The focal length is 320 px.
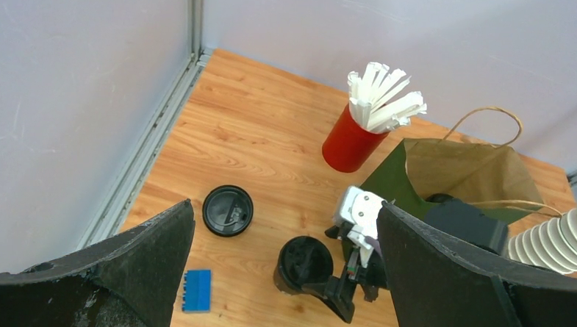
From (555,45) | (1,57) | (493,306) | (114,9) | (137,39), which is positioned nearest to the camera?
(493,306)

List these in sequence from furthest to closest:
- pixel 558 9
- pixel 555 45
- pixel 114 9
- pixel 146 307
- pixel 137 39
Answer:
pixel 555 45, pixel 558 9, pixel 137 39, pixel 114 9, pixel 146 307

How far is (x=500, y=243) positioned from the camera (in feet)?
0.856

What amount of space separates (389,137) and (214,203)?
0.511 m

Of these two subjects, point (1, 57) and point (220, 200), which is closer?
point (1, 57)

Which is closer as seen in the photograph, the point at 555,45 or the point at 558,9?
the point at 558,9

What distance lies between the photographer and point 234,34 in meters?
0.825

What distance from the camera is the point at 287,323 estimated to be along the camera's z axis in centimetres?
54.3

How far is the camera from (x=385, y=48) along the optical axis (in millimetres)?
778

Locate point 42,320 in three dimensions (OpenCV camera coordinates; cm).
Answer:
(-4.4, 2.8, 5.6)

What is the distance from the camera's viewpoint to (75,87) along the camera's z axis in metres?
0.431

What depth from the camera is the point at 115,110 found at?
55.4 cm

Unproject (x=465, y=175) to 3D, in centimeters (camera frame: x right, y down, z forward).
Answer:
(33.2, 2.2, 59.3)

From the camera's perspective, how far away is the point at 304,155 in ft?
2.445

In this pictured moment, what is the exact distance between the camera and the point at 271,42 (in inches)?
32.49

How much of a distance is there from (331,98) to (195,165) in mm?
416

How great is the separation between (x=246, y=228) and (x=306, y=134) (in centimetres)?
28.6

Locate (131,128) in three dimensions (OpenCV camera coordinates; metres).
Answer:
(-0.317, -0.071, 0.641)

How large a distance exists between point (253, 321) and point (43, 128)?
1.381 ft

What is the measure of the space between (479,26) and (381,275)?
24.73 inches

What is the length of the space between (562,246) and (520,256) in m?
0.078

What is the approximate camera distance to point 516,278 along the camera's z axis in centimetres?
6.7

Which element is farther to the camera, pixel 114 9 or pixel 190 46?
pixel 190 46
